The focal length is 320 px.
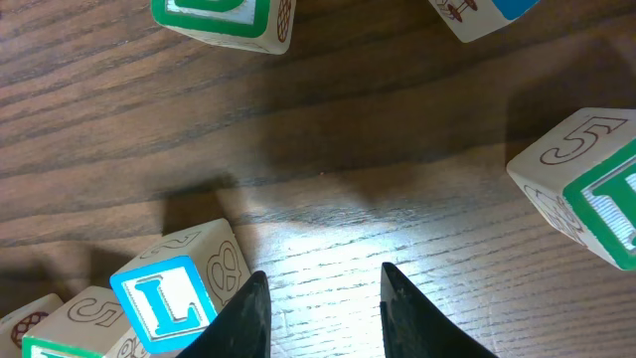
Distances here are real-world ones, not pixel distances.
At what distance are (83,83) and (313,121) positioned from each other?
8.6 cm

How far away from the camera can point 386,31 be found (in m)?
0.103

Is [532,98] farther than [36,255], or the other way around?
[36,255]

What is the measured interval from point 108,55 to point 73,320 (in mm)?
101

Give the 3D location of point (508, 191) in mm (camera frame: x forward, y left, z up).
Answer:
(111, -67, -5)

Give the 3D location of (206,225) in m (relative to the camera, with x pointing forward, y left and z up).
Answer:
(0.122, 0.041, -0.018)

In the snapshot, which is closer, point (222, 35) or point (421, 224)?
point (222, 35)

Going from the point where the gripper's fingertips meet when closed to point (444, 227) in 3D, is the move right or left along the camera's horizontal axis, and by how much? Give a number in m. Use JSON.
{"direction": "right", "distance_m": 0.047}

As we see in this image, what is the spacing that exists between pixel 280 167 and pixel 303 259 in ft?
0.120

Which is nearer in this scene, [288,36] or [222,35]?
[222,35]

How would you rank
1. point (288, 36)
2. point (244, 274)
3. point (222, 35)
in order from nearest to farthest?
1. point (222, 35)
2. point (288, 36)
3. point (244, 274)

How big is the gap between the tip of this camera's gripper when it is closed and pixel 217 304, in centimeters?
3.3

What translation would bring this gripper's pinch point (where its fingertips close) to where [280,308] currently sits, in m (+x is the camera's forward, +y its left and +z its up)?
(0.036, 0.014, -0.019)

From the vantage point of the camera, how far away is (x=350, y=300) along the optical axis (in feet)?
0.416

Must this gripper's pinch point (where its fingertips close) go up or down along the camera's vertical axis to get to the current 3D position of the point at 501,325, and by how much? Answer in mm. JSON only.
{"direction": "down", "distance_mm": 22}

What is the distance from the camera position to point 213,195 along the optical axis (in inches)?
4.81

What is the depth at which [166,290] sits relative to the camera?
101 mm

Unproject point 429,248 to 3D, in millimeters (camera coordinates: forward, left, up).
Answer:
(118, -42, -26)

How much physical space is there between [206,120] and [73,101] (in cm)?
5.2

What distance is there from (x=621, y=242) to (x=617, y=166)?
20 millimetres

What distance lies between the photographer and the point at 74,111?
0.120 m

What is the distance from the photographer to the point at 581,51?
99 mm

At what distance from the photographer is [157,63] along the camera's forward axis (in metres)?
0.113

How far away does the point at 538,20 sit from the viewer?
3.85 inches

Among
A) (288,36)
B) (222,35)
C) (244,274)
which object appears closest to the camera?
(222,35)

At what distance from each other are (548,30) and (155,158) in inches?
5.47

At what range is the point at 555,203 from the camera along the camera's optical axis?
8.8 cm
